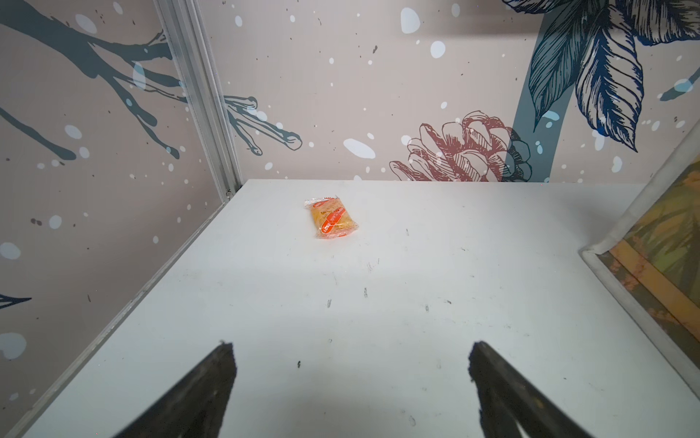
To be level with the orange snack packet, the gripper must still advance twenty-four centimetres.
